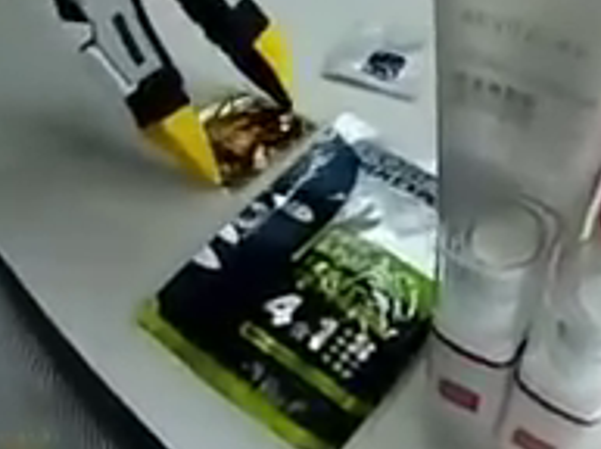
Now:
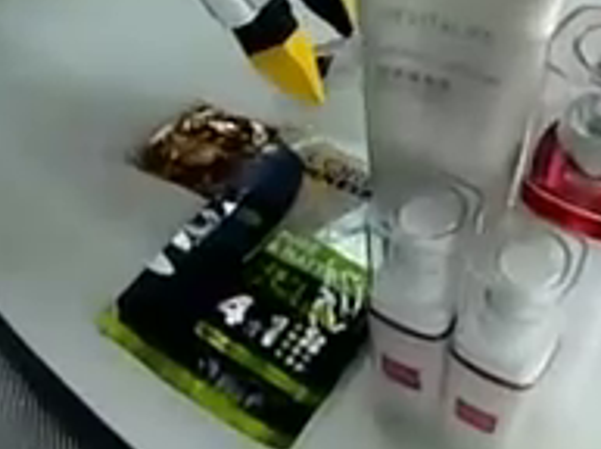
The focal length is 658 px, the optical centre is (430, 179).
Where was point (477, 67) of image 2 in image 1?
[567, 85]
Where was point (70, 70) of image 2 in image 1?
hidden
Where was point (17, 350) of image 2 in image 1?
[52, 340]
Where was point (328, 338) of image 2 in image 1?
[378, 344]
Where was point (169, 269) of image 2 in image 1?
[215, 263]
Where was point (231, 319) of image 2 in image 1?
[278, 320]
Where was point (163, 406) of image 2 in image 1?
[203, 408]
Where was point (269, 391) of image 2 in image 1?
[314, 398]
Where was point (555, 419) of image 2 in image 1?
out of view
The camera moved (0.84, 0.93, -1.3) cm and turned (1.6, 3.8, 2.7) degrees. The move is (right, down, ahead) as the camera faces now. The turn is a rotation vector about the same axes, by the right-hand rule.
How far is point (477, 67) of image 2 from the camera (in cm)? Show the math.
Match in image 1: (567, 85)
Lens distortion: small
Corrected for the turn = (567, 85) rotated by (-1.6, -3.8, -2.7) degrees = (518, 99)
Parallax in x = 518 - 477 = 41 px
Pixels from centre = 518 - 430 = 88 px
Depth = (focal length * move right - pixels from centre * move ahead) / parallax = (658 * 0.84 - 88 * (-1.3)) / 41 = (552.72 - (-114.4)) / 41 = 667.12 / 41 = 16.3 cm
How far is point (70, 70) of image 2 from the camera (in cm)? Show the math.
Match in image 1: hidden, so can't triangulate
Depth by eye: about 41.4 cm
